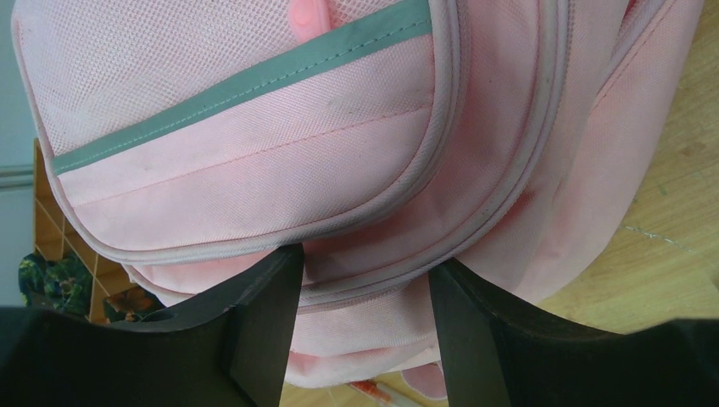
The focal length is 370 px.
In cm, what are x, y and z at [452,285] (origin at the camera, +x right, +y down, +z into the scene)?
(2.5, 2.3, 10.7)

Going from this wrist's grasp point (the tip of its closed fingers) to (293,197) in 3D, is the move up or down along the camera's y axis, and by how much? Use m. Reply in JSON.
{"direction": "up", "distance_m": 0.022}

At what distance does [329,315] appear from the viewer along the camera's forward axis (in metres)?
0.150

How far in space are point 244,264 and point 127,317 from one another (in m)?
0.269

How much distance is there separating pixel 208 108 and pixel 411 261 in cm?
9.2

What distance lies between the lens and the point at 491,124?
0.374 feet

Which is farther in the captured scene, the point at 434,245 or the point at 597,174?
the point at 597,174

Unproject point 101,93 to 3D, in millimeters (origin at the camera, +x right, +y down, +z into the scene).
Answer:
(-113, -49, 155)

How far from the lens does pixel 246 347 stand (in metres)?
0.081

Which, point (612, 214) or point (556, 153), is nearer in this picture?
point (556, 153)

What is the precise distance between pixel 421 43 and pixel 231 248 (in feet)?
0.330

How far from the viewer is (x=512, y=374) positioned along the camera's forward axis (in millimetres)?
63

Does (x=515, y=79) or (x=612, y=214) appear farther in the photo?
(x=612, y=214)

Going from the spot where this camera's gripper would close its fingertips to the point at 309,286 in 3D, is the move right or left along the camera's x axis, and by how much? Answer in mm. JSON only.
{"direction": "left", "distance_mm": 21}

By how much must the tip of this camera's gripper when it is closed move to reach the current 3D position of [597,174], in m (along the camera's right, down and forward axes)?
(0.097, -0.032, 0.002)

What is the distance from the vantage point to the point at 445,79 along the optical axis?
103 millimetres

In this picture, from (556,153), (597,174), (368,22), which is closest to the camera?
(368,22)

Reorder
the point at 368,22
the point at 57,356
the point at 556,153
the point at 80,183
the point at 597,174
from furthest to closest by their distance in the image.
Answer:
the point at 80,183 > the point at 597,174 > the point at 556,153 > the point at 368,22 > the point at 57,356

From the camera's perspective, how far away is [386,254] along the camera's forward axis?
0.424ft

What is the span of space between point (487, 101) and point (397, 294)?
7.7 cm

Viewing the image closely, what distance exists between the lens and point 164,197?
0.514 feet

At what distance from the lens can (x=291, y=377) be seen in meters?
0.178

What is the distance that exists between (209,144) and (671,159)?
7.96 inches

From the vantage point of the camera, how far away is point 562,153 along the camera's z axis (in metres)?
0.128

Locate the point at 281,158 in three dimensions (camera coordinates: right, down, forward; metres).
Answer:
(-0.029, -0.017, 0.127)

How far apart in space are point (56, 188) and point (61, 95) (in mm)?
52

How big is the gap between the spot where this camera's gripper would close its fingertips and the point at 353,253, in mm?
17
